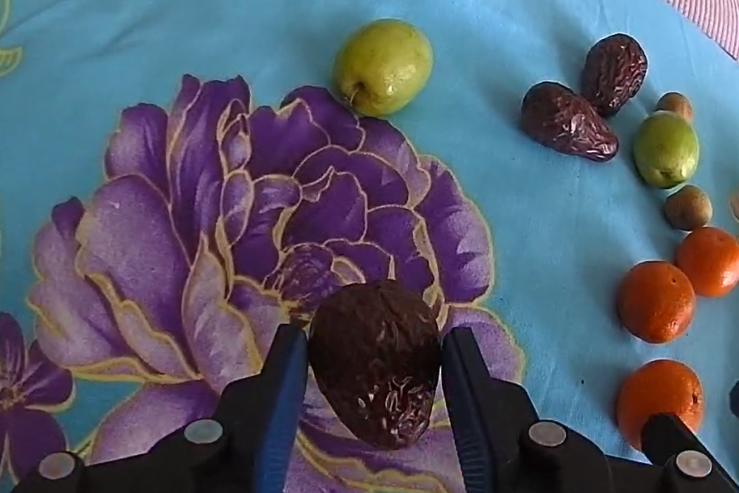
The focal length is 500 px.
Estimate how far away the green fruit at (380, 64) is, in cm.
21.0
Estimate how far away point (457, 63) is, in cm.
24.4
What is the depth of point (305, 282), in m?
0.167
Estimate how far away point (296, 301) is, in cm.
16.3
